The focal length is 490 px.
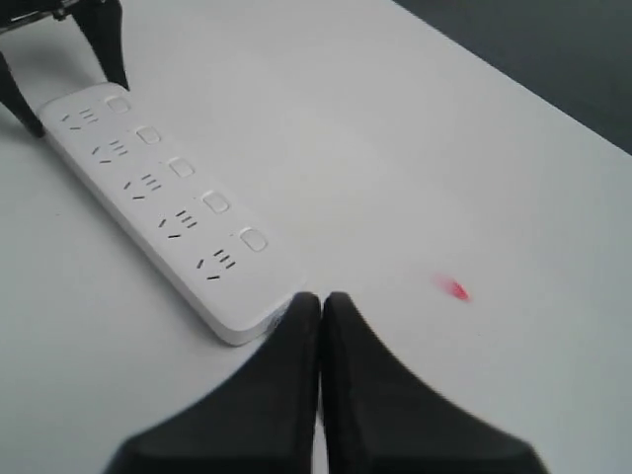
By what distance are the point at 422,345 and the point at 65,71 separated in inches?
15.18

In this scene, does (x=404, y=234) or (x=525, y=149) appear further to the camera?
(x=525, y=149)

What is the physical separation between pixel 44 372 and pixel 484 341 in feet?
0.966

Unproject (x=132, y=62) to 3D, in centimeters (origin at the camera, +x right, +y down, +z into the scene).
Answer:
(-17.3, -14.5, 46.6)

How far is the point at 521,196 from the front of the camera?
1.506ft

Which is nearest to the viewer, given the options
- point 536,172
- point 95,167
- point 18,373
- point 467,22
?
point 18,373

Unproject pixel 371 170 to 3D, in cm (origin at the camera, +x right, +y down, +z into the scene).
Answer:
(5.2, -4.1, 44.5)

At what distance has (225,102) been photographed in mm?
460

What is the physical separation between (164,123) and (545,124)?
15.55 inches

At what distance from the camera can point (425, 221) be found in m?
0.421

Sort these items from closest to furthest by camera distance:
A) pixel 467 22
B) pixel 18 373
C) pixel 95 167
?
1. pixel 18 373
2. pixel 95 167
3. pixel 467 22

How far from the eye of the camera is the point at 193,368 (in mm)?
310

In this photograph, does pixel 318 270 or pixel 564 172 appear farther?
pixel 564 172

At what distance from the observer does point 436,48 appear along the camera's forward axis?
58.0 cm

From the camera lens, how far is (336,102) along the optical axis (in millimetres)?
491

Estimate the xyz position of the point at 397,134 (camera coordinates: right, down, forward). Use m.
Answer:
(0.081, -0.079, 0.479)

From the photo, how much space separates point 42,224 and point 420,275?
283 millimetres

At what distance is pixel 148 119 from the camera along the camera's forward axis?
392 millimetres

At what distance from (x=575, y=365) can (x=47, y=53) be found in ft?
1.695

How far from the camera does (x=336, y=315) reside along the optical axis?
0.110 m

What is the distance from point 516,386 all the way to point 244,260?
0.690 feet

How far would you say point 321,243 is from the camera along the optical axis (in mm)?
387

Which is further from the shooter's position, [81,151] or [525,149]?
[525,149]
